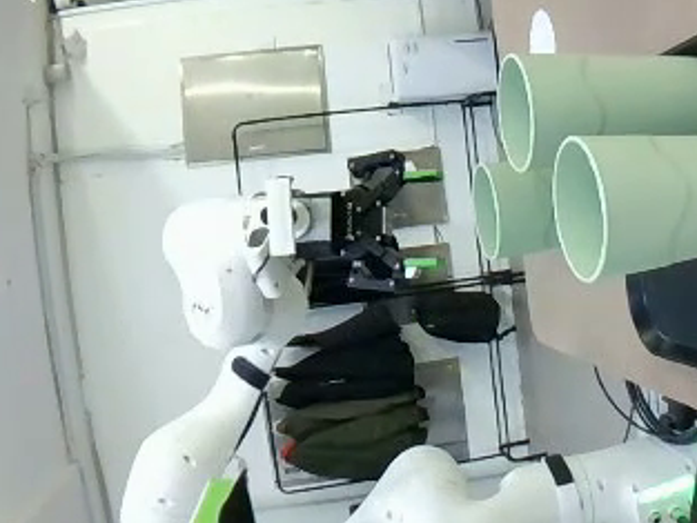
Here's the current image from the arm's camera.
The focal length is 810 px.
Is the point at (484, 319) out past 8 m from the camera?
Nope
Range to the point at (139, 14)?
4.14 m
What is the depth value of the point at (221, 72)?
4.21 m
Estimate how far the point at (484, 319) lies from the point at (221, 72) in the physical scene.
1.89 m
